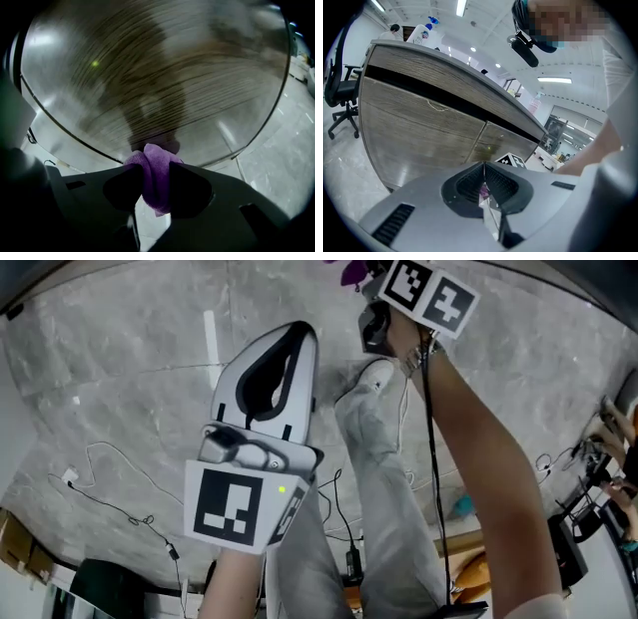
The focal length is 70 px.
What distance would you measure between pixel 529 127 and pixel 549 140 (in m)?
3.932

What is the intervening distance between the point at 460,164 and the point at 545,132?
444 millimetres

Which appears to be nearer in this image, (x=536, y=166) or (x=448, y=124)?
(x=448, y=124)

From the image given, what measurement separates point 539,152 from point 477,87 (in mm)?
3753

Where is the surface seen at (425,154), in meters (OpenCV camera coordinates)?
(-0.158, 0.083, 0.173)

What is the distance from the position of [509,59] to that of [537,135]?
330.2 centimetres

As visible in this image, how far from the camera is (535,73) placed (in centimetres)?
213.6

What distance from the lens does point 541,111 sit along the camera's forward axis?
320.4cm

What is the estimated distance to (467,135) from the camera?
0.641 feet

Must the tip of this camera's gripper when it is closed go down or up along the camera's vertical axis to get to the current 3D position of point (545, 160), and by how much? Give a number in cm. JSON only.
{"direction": "down", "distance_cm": 134.6}

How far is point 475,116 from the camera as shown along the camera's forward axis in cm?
18.4

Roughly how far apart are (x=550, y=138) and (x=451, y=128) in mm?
4207

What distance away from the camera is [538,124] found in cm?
27.5

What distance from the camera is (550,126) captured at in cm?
285.3

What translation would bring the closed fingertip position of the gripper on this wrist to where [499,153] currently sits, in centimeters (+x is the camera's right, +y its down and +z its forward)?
(5.8, 5.3, 16.1)

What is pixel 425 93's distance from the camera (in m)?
0.125

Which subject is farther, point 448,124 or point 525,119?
point 525,119

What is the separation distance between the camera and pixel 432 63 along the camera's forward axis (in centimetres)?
10.3

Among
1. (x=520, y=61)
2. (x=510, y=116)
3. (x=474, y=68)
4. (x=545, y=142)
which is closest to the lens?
(x=474, y=68)

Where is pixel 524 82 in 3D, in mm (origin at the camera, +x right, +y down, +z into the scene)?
(2147, -2160, 3114)

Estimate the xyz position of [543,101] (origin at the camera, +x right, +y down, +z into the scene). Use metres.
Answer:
(3.290, -1.268, 3.166)

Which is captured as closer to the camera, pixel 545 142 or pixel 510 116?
pixel 510 116

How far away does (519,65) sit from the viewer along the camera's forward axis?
2.234 meters

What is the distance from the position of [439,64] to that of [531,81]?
400.6 centimetres

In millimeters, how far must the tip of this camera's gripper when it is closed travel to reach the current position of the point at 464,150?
120

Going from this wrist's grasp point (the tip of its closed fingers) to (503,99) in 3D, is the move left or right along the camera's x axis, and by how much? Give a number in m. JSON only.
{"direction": "right", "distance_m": 0.050}

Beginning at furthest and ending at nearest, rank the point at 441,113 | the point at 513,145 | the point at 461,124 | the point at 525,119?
the point at 513,145
the point at 525,119
the point at 461,124
the point at 441,113
